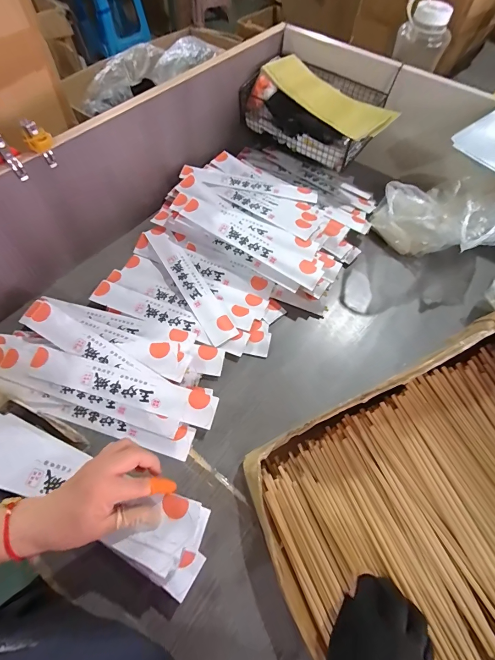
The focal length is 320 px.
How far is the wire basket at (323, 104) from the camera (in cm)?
68.7
